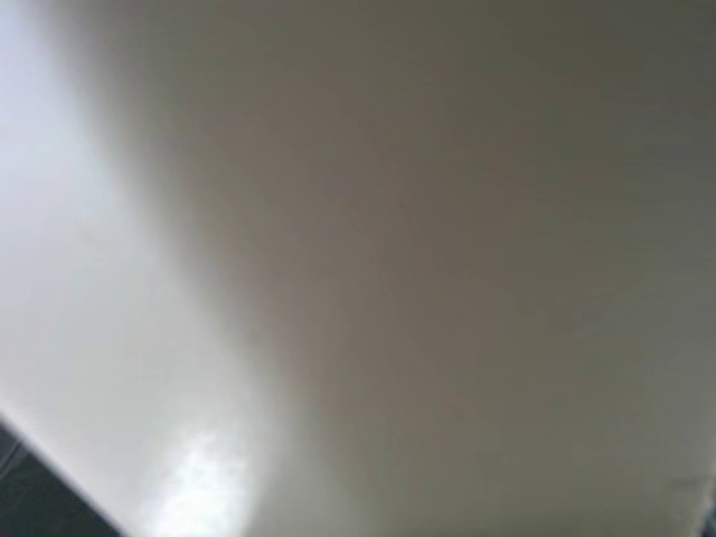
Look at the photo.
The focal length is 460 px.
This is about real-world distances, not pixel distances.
### What distance is there between pixel (170, 222) and pixel (360, 416)?
7.1 cm

### Compute the depth of pixel (160, 185) in camera coordinates.
10.4 cm

### distance from camera to pixel (47, 275)?
11.1 cm

### Calculate the distance from pixel (47, 275) to pixel (160, 185).
3.8 cm

### Relative to the camera, is pixel (360, 416) nearer than pixel (468, 27)? True or false?
false

### Let me know the depth of pixel (216, 167).
10.3 cm

